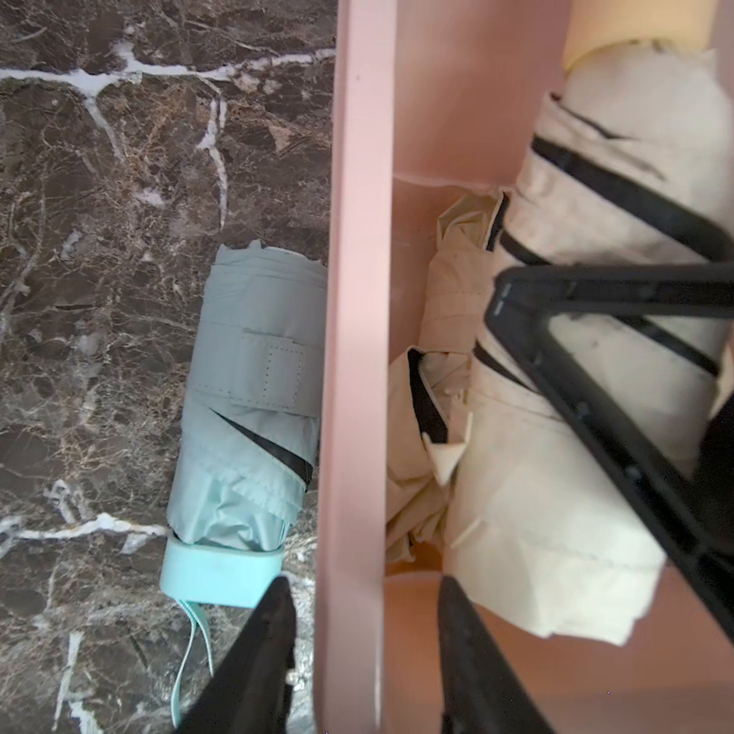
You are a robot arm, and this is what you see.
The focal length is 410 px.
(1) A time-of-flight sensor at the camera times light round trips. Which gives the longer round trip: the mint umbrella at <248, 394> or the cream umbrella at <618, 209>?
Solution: the mint umbrella
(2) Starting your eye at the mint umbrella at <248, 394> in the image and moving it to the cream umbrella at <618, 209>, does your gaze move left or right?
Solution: right
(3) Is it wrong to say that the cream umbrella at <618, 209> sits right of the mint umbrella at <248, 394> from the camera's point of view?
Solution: no
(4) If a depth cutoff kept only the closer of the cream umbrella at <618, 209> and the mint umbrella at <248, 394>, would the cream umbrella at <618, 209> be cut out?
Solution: no
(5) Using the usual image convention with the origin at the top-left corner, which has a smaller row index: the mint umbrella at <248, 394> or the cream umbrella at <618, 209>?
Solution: the cream umbrella
